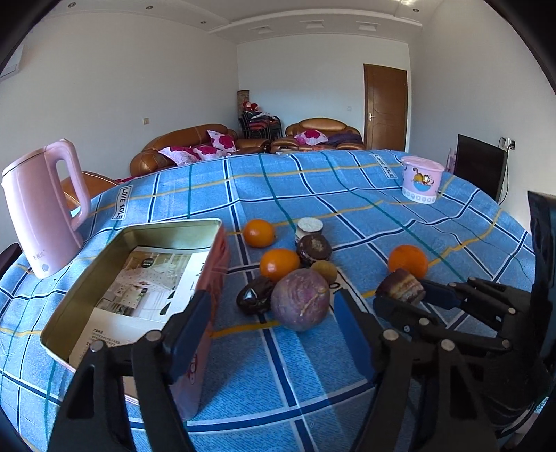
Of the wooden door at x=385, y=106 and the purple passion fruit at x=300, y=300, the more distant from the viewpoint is the wooden door.
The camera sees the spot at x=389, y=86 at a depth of 112.1in.
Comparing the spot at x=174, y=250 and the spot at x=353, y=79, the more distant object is the spot at x=353, y=79.
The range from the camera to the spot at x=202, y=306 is 3.8in.
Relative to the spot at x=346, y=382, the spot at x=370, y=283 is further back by 3.2in.
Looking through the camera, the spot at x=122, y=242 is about 9.2in away.
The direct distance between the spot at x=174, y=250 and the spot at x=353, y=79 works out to 174.6in.
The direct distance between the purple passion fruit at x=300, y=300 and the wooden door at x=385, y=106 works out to 177.2in.
